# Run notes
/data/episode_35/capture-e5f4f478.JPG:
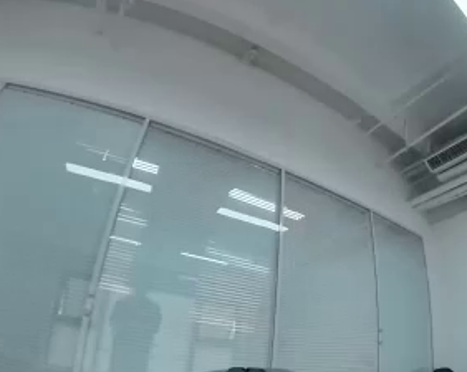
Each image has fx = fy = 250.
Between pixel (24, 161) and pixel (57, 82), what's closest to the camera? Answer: pixel (24, 161)
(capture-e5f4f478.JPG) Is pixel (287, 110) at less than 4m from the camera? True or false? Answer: True
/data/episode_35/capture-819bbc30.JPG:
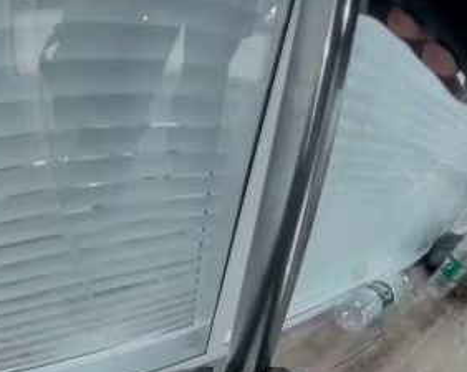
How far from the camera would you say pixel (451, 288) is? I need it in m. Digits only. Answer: 0.65
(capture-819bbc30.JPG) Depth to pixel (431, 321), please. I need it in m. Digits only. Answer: 0.58
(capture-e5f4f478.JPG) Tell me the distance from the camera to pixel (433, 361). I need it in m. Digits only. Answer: 1.81
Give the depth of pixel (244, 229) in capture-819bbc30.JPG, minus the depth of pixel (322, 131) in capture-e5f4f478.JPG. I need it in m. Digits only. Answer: -2.22
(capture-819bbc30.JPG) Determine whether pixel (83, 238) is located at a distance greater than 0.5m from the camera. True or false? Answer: False
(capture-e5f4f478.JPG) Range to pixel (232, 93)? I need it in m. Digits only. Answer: 2.22
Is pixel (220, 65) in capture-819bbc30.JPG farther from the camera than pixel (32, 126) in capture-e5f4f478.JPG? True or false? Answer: False
